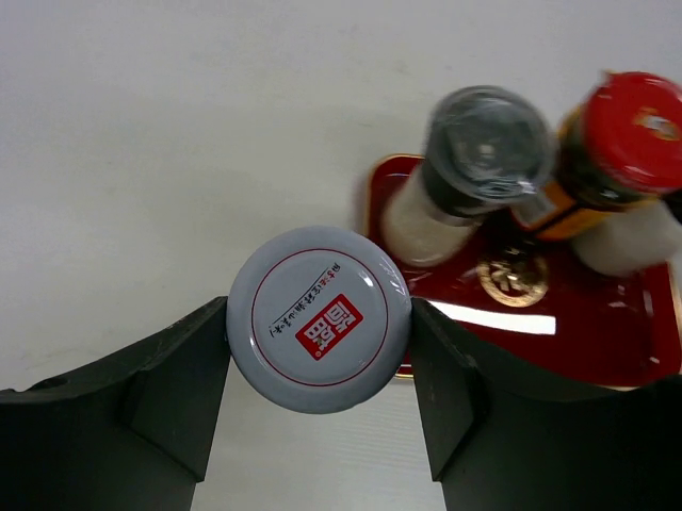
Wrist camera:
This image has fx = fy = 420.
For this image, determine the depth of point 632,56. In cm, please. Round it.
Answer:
39 centimeters.
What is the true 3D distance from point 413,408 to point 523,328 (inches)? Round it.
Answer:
4 inches.
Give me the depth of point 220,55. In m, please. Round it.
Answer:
0.35 meters.
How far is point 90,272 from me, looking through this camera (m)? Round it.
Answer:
0.30 meters.
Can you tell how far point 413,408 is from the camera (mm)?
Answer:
291 millimeters.
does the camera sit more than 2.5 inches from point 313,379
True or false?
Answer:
True.
